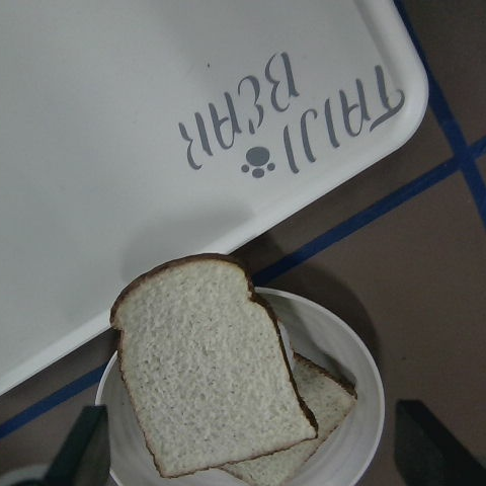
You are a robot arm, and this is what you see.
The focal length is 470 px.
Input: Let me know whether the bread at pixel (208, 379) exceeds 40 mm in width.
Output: Yep.
